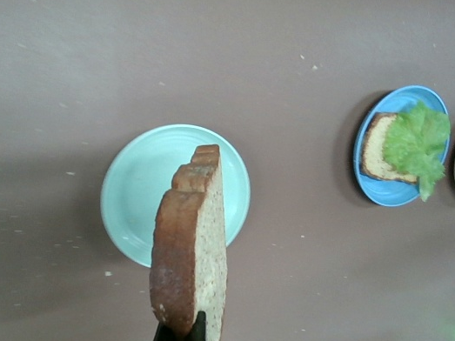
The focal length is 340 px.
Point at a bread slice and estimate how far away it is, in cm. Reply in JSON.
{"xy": [188, 275], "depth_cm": 12.7}
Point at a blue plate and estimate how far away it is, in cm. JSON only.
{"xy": [385, 192], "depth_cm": 58.7}
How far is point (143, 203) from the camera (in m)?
0.449
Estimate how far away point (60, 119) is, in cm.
39.4
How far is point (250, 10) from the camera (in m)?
0.433
